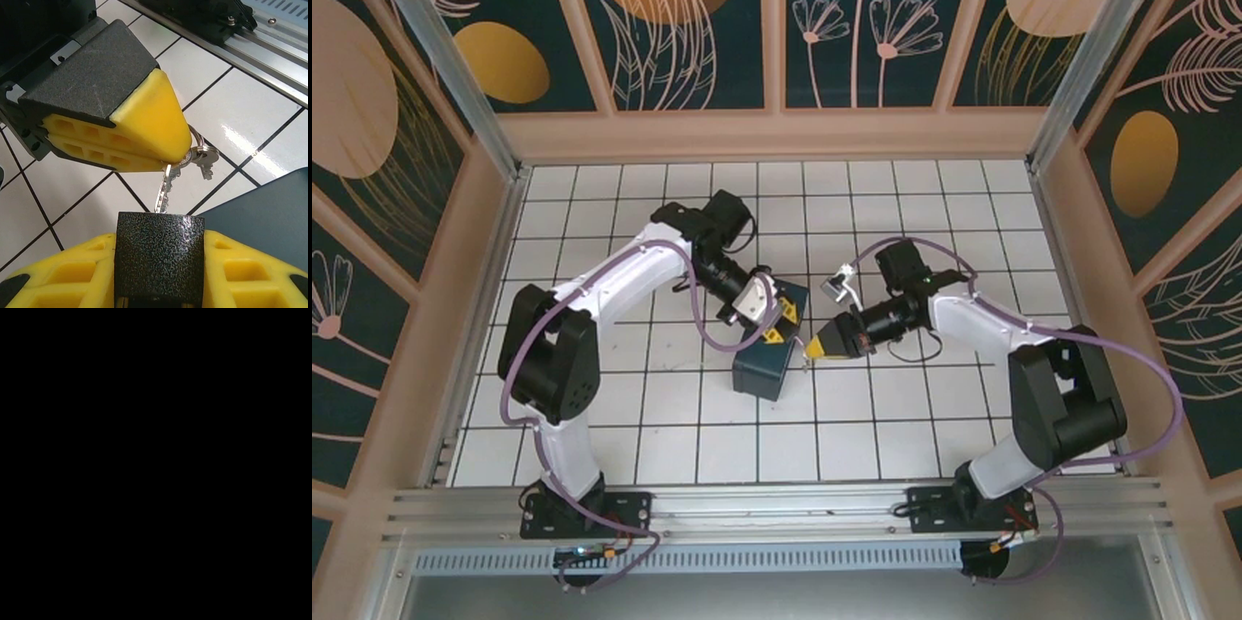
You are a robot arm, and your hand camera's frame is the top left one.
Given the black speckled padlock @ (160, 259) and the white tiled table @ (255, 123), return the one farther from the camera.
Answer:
The white tiled table.
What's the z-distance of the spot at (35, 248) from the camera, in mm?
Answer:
289 mm.
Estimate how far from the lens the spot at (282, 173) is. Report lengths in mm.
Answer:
249 mm.
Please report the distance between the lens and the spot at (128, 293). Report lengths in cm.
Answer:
7.6 cm.
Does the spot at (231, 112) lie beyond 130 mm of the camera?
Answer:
Yes.
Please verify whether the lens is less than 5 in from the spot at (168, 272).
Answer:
Yes.
